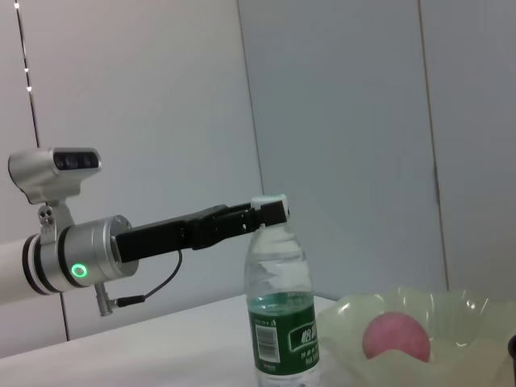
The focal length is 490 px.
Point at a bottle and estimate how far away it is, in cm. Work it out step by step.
Location: (278, 284)
Edge pixels: (248, 310), (313, 303)
Size in the image = sqrt((313 - 248)**2 + (310 - 303)**2) = 65 px
True size ~ 5.9 cm
Depth = focal length * true size / size in the image = 490 * 5.9 / 65 = 44.5 cm
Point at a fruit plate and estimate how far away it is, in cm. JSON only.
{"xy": [470, 326], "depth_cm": 55.9}
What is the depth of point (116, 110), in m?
0.832
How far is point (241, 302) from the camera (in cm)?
86.8
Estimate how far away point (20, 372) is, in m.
0.648
